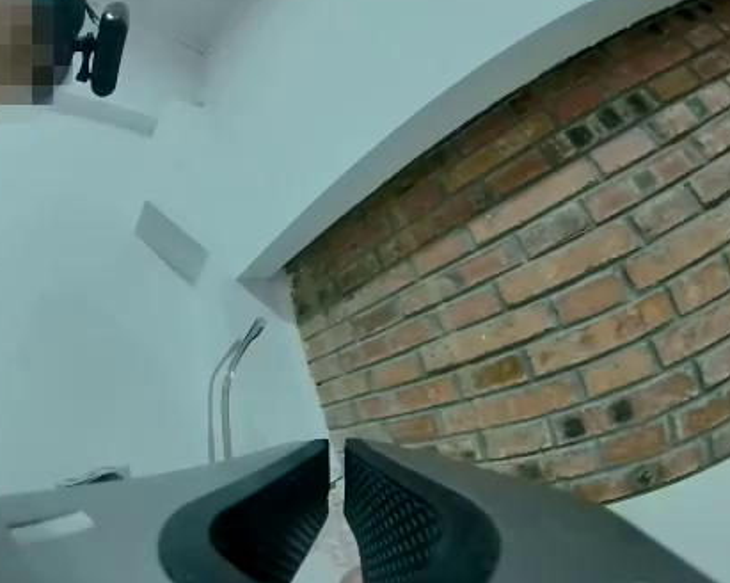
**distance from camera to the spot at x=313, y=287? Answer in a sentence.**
Along the camera's viewing axis, the spot at x=313, y=287 is 69.2 cm out.

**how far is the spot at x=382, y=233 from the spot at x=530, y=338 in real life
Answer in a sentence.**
Measured point to point, the spot at x=530, y=338 and the spot at x=382, y=233 are 35.4 cm apart.

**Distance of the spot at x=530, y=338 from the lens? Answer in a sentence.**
The spot at x=530, y=338 lies at roughly 39.4 cm from the camera.

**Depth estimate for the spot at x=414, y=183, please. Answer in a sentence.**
Seen from the camera, the spot at x=414, y=183 lies at a depth of 54.6 cm.

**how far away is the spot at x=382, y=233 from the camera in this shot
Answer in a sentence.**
In camera coordinates, the spot at x=382, y=233 has a depth of 58.1 cm.

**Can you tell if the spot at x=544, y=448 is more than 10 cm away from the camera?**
Yes.

